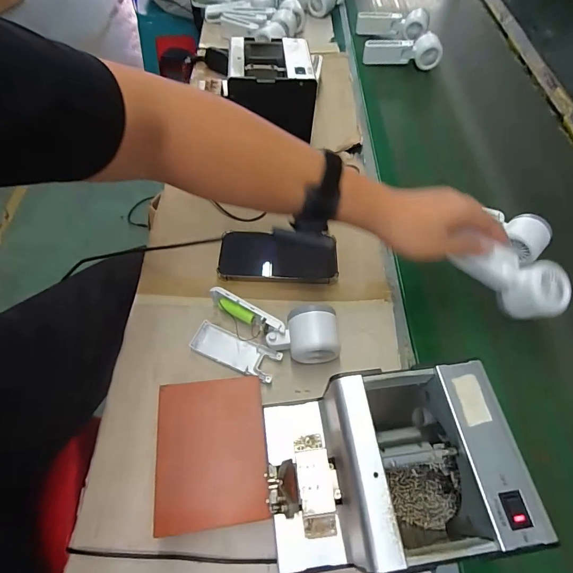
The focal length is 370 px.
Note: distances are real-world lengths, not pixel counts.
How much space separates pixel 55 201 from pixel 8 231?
240mm

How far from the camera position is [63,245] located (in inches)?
67.00

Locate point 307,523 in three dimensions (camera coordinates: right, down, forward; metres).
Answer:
(0.016, 0.186, 0.287)

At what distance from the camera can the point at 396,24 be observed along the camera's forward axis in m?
0.92

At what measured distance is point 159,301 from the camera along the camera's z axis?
477mm

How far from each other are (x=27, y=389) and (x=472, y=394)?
57.9cm

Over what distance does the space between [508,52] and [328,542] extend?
3.885 feet

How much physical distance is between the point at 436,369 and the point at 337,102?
0.67 m

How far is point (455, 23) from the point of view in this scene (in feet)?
3.68

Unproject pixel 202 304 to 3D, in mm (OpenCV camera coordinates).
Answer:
(-110, 24, 479)

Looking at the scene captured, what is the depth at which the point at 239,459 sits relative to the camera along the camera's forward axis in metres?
0.35

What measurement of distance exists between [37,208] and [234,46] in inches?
59.12

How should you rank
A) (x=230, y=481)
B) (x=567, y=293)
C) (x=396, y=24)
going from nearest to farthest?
(x=230, y=481) → (x=567, y=293) → (x=396, y=24)

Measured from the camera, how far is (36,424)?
529 mm

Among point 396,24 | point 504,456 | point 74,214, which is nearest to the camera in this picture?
point 504,456

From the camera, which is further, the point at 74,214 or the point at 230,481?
the point at 74,214

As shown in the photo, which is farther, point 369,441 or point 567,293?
point 567,293

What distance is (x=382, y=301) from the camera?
484mm

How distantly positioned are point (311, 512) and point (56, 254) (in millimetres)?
1807

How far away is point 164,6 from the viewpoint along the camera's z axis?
1.74m

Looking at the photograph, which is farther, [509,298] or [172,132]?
[509,298]

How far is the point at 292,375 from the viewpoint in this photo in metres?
0.44

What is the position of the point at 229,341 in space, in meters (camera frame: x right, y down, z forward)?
(-0.069, 0.067, 0.448)
